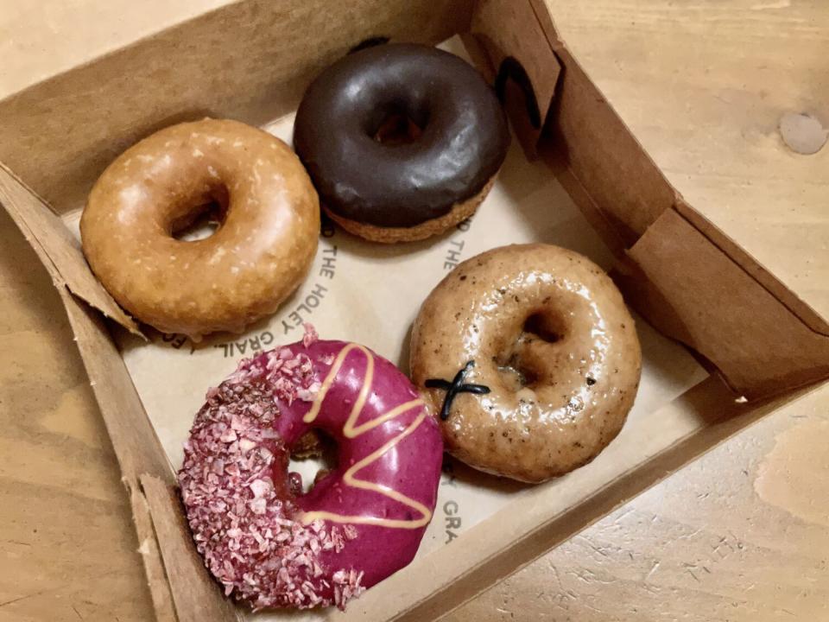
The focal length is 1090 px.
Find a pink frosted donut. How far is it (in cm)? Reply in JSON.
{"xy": [339, 505], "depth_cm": 35.3}
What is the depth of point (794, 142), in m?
0.395
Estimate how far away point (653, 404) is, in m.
0.407
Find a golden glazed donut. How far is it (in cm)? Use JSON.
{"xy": [218, 258], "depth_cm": 37.2}
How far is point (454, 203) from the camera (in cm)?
39.2
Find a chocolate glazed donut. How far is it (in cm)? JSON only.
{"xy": [411, 162], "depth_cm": 38.8}
